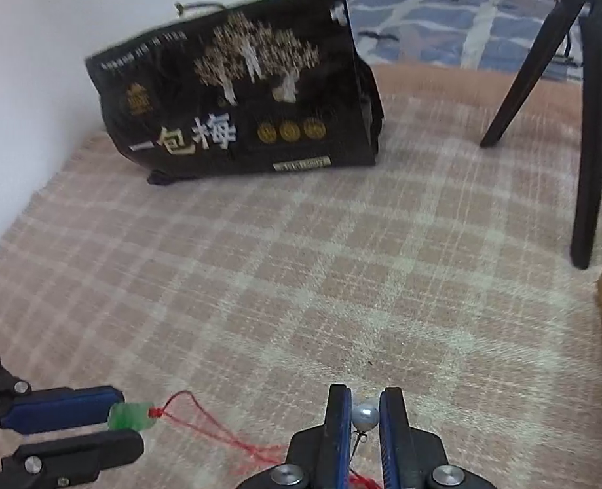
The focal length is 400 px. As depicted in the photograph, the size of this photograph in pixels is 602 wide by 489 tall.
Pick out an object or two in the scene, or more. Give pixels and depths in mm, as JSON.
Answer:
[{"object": "small pearl earring", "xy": [365, 416], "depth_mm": 110}, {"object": "black tripod", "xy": [591, 99], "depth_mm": 171}, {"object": "black printed bag", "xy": [237, 105], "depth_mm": 297}]

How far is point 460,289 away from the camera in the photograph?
0.699 feet

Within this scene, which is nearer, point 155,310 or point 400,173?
point 155,310

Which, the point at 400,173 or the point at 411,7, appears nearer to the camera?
the point at 400,173

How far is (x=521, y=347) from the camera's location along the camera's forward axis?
0.18m

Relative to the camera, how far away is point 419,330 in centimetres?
20.3

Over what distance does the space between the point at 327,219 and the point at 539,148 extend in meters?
0.18

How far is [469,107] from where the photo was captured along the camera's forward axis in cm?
33.8

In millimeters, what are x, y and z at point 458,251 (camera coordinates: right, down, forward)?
(95, 3, 232)

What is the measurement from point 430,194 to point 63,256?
332 mm

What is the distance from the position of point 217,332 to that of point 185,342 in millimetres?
23

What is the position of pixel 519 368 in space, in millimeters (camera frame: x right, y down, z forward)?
(107, 60, 172)

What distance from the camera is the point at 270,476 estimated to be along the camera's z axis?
0.238ft

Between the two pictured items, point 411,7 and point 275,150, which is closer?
point 275,150

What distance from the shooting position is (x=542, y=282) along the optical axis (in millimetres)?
201

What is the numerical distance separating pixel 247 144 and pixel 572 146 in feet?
0.88

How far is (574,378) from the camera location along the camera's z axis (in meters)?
0.16

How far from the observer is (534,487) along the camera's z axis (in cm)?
13.1
